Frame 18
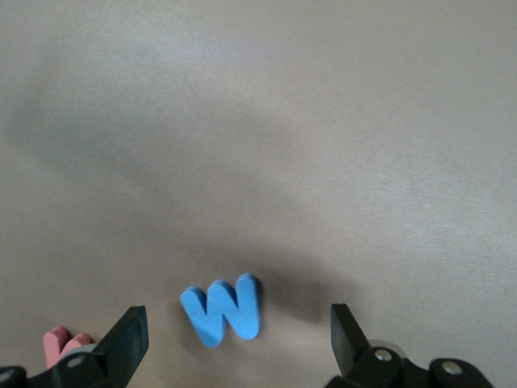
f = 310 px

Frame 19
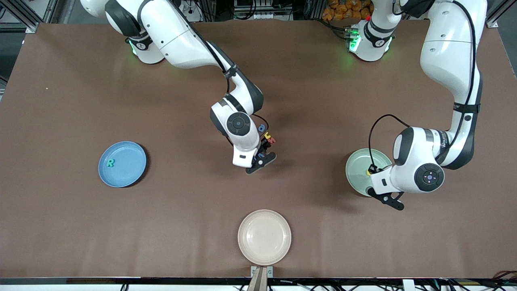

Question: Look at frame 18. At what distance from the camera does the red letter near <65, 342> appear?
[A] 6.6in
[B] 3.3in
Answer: A

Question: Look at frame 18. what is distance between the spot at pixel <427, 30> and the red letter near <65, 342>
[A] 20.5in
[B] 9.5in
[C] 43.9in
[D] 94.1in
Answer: B

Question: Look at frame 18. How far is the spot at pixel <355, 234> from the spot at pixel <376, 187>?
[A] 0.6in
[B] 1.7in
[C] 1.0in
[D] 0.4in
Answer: C

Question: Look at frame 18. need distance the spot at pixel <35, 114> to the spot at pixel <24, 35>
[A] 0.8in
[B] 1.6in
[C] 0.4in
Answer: B

